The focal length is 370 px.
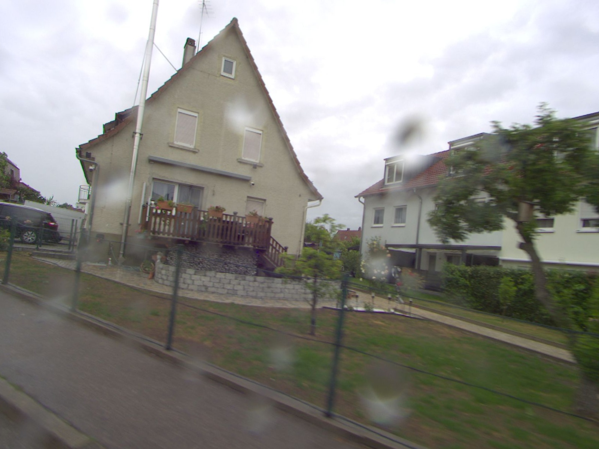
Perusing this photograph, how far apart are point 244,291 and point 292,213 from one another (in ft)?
22.9

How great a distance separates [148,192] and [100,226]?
1987 mm

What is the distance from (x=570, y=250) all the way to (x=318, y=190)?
1022 centimetres

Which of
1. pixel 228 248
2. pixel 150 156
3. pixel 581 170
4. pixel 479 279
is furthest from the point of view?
pixel 479 279

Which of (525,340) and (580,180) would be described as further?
(525,340)

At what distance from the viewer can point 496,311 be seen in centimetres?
1364

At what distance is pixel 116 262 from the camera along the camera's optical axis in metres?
12.7

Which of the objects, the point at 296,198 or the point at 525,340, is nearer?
the point at 525,340

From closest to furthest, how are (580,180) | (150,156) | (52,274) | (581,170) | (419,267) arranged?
(580,180) < (581,170) < (52,274) < (150,156) < (419,267)

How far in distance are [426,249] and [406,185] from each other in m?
5.85

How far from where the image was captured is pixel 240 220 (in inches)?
589

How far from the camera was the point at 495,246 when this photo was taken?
17.6 meters

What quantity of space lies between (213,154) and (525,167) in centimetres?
1140

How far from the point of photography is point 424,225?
70.7ft

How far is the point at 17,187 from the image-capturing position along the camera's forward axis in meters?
42.6

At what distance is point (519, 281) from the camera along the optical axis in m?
12.6

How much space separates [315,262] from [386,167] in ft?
67.0

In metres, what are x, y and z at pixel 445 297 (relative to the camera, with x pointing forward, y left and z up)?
(16.03, -6.23, -3.01)

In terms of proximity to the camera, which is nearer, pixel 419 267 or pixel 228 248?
pixel 228 248

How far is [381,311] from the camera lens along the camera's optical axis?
10198 mm

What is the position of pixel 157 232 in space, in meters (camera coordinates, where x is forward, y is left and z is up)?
(10.93, 4.30, -0.24)

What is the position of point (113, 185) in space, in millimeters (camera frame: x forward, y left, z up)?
(12797, 6554, 1326)

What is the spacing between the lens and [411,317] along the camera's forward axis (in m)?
9.73
